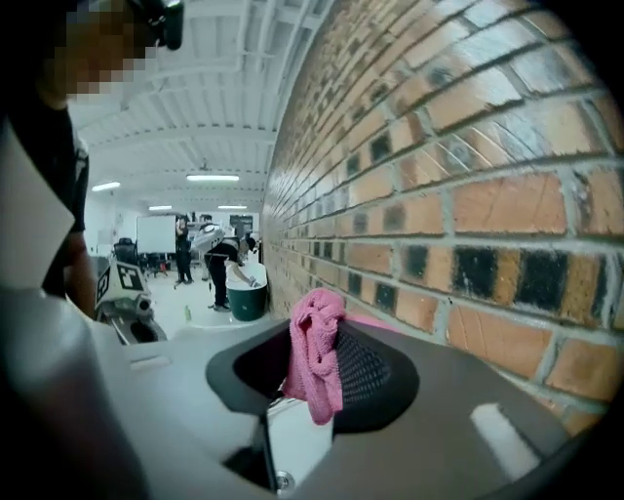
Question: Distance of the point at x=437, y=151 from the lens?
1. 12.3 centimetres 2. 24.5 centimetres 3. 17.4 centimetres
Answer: 1

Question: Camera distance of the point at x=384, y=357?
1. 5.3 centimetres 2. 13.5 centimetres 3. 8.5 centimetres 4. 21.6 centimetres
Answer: 1

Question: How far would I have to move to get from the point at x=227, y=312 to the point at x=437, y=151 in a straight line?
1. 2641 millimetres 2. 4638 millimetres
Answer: 1

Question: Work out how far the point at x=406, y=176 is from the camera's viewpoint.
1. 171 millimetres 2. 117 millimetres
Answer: 1

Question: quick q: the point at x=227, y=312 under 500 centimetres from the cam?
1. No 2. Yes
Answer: 2

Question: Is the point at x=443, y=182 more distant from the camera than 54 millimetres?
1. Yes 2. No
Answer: 1

